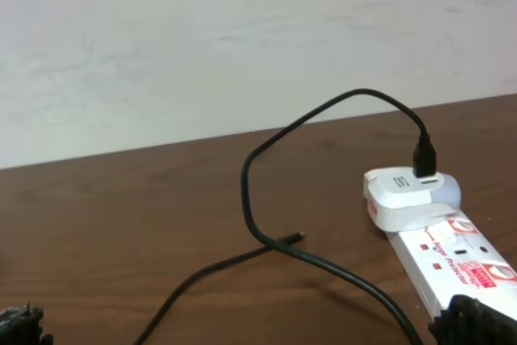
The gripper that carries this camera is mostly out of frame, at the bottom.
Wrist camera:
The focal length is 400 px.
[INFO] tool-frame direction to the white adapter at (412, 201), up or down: down
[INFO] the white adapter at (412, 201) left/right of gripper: right
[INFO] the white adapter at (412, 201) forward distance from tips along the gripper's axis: 214 millimetres
